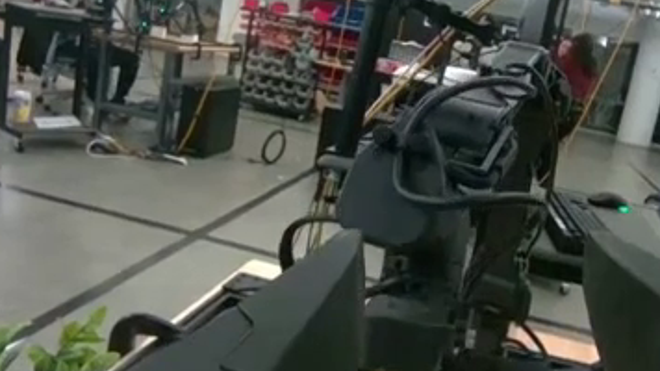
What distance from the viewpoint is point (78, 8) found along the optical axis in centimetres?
448.2

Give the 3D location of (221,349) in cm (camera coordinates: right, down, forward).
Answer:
(-1.1, 1.7, 6.8)

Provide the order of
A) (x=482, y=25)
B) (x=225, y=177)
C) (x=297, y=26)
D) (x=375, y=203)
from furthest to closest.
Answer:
(x=297, y=26), (x=225, y=177), (x=482, y=25), (x=375, y=203)

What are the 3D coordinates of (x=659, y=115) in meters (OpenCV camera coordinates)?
(2.892, -0.606, 4.892)

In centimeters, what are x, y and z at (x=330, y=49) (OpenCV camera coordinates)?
(2.3, -126.2, 555.9)

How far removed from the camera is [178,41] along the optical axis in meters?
4.842

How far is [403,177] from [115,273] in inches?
107.20

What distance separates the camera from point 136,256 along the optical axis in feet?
9.980

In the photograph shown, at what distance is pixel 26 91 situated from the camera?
459.1 cm

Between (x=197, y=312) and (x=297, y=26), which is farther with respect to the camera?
(x=297, y=26)

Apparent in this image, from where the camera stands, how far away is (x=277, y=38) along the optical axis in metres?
5.586

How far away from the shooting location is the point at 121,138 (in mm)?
4754

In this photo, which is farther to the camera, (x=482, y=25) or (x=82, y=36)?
(x=82, y=36)

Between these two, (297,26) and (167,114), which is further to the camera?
(297,26)

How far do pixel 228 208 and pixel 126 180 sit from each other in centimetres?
70.6

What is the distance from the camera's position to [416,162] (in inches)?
13.79

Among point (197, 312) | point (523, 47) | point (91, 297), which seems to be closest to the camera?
point (523, 47)

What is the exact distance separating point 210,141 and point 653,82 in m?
3.753

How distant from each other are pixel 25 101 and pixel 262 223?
2074 millimetres

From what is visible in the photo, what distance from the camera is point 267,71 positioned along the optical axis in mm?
5682

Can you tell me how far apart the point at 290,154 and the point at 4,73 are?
2.077m

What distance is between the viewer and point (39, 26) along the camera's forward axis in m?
4.403

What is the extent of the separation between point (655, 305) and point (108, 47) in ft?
16.339
